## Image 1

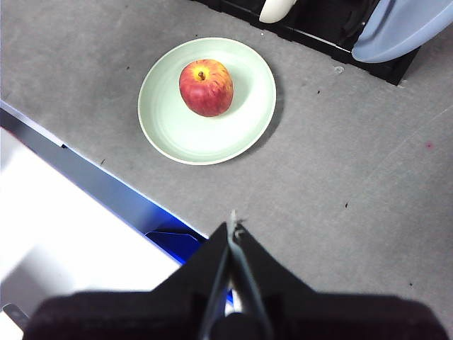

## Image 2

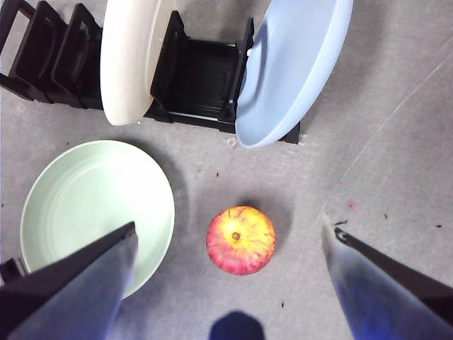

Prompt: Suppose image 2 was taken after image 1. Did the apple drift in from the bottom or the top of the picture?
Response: the top

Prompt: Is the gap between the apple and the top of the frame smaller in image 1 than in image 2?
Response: yes

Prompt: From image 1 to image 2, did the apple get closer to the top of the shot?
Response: no

